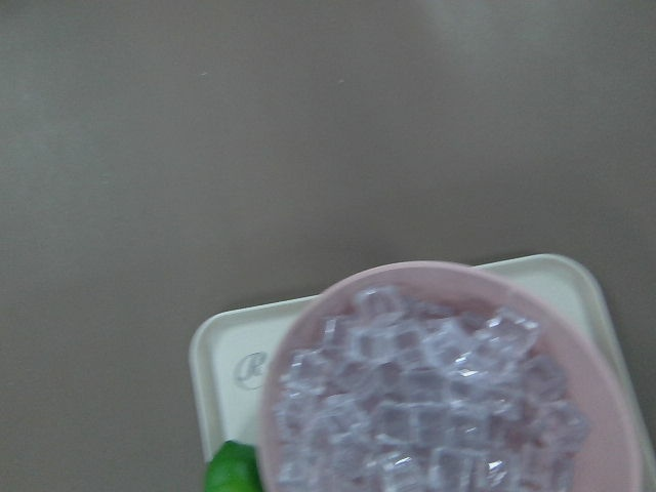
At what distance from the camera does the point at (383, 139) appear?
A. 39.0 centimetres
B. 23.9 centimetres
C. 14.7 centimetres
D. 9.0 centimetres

A.

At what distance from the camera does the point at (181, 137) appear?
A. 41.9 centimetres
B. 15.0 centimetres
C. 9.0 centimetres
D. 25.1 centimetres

A.

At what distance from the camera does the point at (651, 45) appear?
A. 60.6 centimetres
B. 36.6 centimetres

B.

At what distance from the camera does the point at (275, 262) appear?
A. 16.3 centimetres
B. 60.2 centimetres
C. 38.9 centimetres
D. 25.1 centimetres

C.

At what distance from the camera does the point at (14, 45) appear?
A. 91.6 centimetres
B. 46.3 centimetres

B.

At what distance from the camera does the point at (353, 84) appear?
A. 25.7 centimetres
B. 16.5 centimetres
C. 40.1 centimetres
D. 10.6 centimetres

C.

